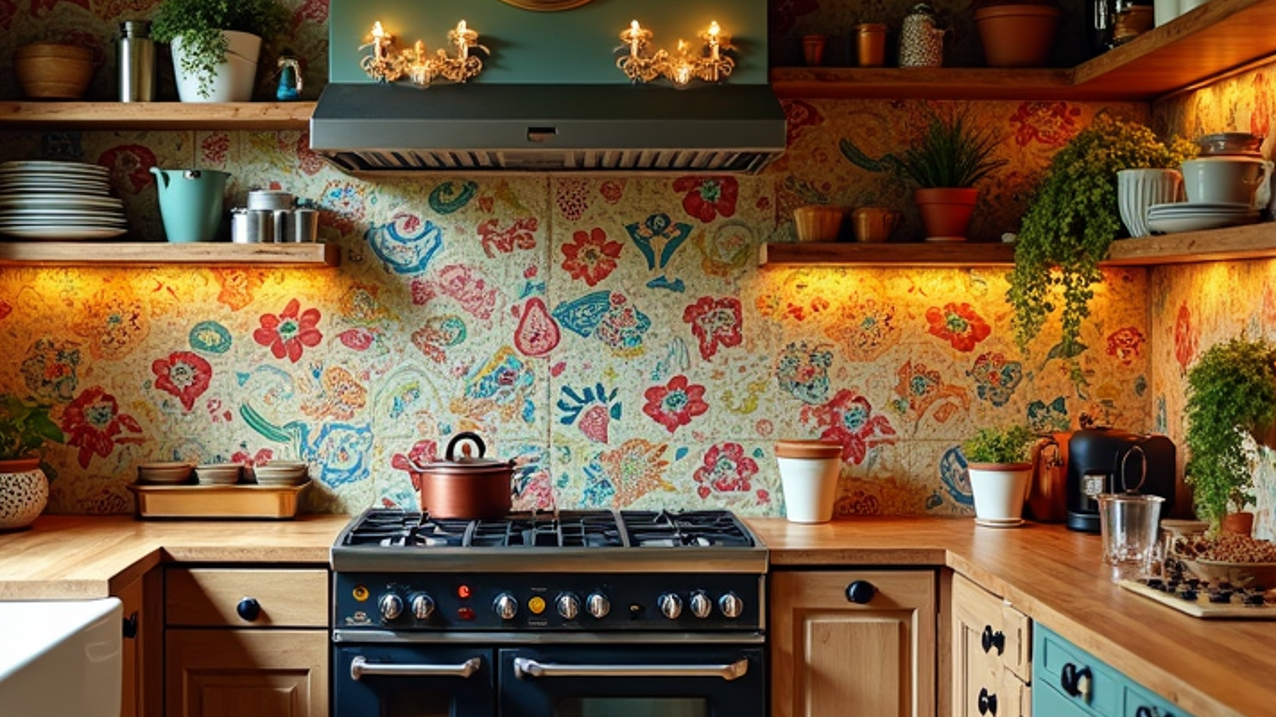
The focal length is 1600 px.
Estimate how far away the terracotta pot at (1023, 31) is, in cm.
386.7
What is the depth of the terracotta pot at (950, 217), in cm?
387.1
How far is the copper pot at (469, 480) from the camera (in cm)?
368.9
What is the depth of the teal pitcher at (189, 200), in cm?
388.3
